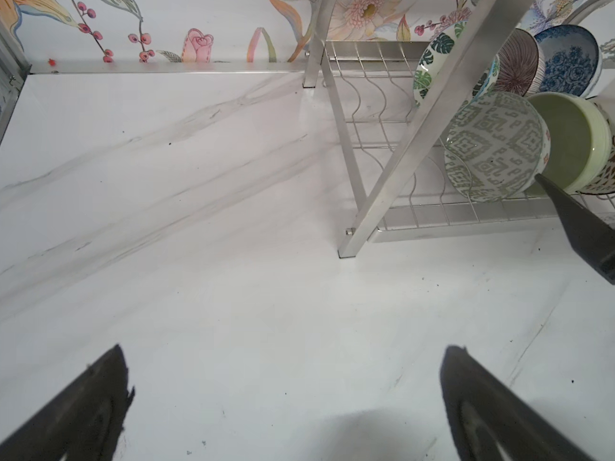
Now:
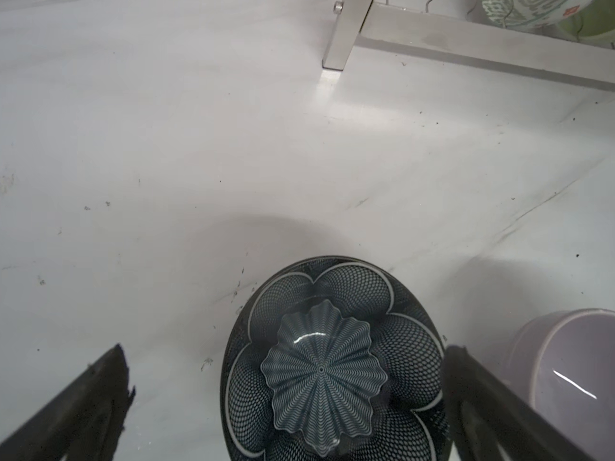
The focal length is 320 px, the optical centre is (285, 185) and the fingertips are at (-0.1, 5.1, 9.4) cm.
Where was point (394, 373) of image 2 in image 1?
out of view
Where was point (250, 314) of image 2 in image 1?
out of view
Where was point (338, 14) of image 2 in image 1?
[350, 235]
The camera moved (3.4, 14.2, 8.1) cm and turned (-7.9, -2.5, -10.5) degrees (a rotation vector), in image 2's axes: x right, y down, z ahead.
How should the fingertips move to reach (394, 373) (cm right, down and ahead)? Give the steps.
In image 1: out of view, so can't triangulate
Depth ~ 18.6 cm
Right of the camera ~ 6.4 cm
Down from the camera ~ 10.3 cm
Offset = (right, down, depth) - fingertips = (6.4, 10.3, 18.6) - (-0.1, 5.1, 9.4) = (6.5, 5.2, 9.2) cm
Between the fingers? no
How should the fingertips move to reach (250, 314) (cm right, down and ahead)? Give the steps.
In image 1: out of view, so can't triangulate
Depth ~ 16.3 cm
Right of the camera ~ -1.8 cm
Down from the camera ~ 6.1 cm
Offset = (right, down, depth) - fingertips = (-1.8, 6.1, 16.3) - (-0.1, 5.1, 9.4) = (-1.7, 1.0, 6.9) cm
Between the fingers? no
